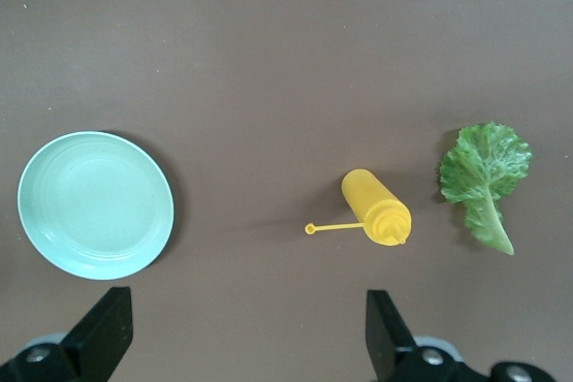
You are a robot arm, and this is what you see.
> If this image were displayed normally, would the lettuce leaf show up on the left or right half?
right
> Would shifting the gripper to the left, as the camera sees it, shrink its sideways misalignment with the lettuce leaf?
no
